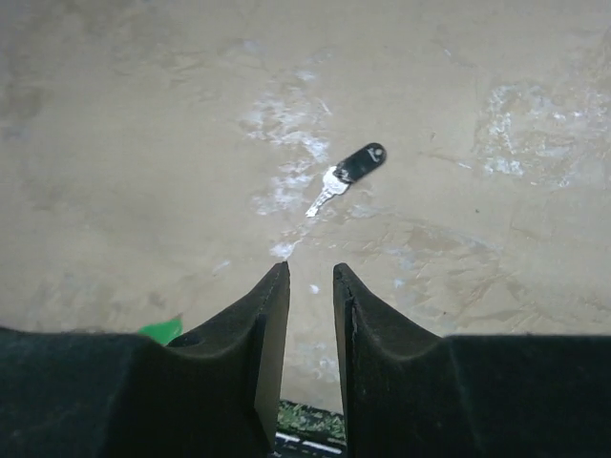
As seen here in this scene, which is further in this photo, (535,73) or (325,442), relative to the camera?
(325,442)

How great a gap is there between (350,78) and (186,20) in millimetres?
217

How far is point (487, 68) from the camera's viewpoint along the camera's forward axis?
31.1cm

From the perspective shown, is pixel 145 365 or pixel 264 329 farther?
pixel 264 329

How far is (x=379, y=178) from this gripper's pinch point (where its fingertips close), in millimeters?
208

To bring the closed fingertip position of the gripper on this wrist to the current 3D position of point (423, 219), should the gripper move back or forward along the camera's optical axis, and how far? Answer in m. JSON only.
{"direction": "forward", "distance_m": 0.172}

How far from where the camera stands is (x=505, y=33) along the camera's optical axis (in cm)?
30.7

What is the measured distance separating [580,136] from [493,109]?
2.67 inches

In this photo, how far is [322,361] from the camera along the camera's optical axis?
1.136 ft

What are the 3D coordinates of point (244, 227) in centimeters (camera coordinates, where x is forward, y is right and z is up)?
(38.1, -6.8, 0.7)

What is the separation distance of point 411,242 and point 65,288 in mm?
425

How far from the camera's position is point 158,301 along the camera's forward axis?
41.4 centimetres

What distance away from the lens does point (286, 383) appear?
35.7 cm

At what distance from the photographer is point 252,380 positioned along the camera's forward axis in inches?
2.73

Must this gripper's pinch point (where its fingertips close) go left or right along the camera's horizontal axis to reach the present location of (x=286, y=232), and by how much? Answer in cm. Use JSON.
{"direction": "left", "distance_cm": 2.3}

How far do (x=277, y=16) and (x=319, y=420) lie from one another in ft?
1.315

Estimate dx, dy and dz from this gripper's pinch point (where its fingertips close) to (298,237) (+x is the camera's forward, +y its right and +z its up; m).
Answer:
(0.211, -0.012, 0.013)

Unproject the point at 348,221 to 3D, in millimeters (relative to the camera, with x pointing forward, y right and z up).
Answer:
(344, 34, 11)

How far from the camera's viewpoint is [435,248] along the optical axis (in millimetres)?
317

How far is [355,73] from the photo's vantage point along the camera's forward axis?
35.0 cm

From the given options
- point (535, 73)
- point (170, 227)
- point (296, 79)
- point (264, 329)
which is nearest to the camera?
point (264, 329)

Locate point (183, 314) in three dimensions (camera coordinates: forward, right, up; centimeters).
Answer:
(40.1, -13.8, -8.6)

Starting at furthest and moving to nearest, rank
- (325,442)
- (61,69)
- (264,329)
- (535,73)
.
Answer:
1. (61,69)
2. (325,442)
3. (535,73)
4. (264,329)

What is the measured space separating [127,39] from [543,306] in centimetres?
52.8

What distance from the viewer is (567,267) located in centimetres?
28.3

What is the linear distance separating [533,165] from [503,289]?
0.333 feet

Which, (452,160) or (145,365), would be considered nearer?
(145,365)
